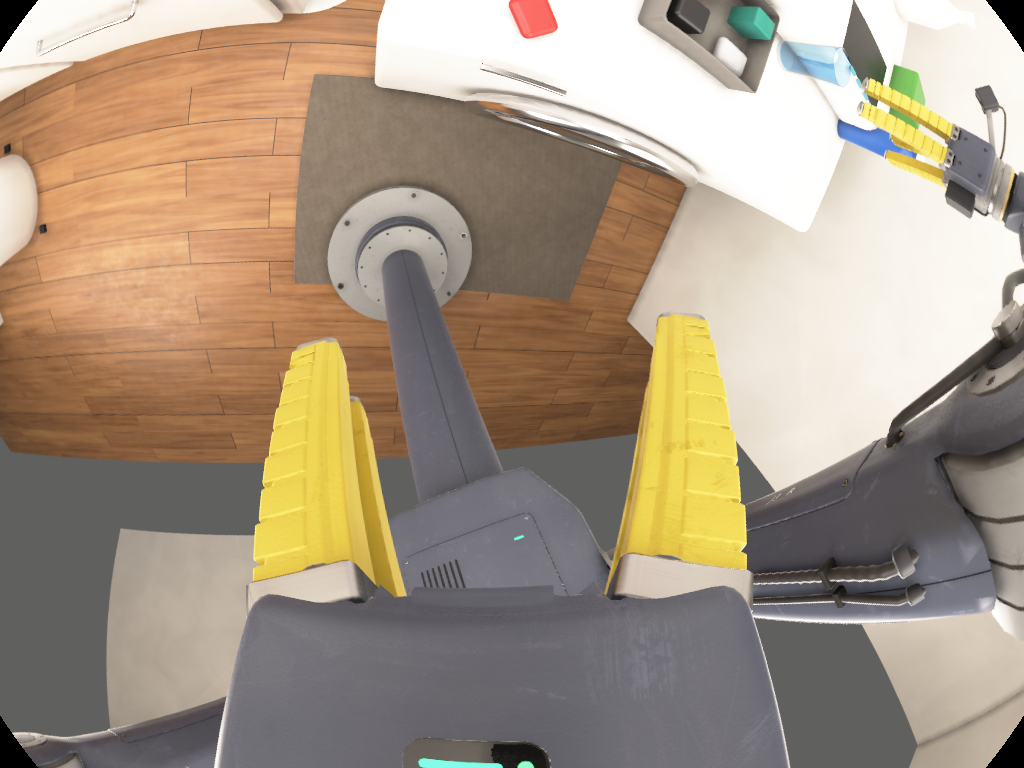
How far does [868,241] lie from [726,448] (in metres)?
1.408

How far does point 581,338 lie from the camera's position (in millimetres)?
1896

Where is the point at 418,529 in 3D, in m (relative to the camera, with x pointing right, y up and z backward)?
(-0.122, -0.191, -0.445)

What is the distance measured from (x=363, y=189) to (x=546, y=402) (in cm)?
151.1

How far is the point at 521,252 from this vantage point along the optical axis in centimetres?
143.7

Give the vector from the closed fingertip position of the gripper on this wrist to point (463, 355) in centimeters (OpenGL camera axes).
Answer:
(-22.2, 12.6, -155.9)

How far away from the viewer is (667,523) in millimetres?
61

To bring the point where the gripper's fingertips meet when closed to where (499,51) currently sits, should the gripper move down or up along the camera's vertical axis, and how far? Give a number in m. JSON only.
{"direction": "up", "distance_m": 0.388}

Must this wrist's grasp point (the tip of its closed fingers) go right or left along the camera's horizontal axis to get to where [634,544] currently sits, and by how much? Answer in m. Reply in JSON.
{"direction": "right", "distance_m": 0.028}

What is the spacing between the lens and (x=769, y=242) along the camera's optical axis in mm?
1118

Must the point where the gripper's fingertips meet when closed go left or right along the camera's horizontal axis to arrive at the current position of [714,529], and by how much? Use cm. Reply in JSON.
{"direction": "right", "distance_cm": 4.3}

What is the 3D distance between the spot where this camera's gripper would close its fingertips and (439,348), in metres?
0.627

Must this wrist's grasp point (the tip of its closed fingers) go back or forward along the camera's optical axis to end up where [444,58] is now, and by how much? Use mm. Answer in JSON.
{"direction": "forward", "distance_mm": 192}

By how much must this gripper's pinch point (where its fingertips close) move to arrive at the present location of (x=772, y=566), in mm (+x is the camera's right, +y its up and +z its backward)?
(152, -109, -6)

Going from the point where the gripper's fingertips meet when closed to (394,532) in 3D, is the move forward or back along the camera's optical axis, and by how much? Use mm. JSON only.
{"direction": "forward", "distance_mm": 310}

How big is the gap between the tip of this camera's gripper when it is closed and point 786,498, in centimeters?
18.8

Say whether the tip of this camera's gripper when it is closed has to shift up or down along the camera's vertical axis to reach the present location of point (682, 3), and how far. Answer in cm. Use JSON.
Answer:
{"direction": "up", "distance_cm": 48.3}

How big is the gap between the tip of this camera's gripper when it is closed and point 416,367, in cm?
58.7

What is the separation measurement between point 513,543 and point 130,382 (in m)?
1.915

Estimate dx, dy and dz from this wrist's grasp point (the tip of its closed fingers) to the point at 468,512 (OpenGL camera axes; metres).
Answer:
(-0.050, -0.170, -0.300)
